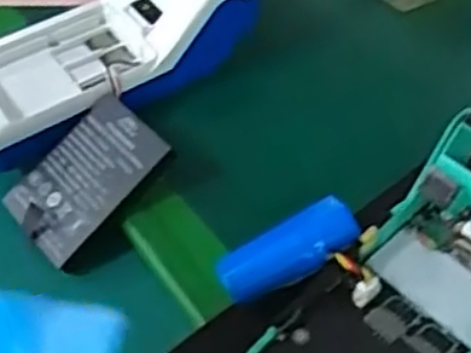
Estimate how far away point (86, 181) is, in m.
0.441
